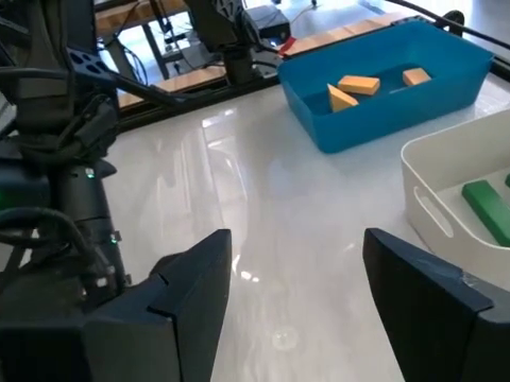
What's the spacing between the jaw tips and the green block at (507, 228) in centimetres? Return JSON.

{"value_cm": 28.3}

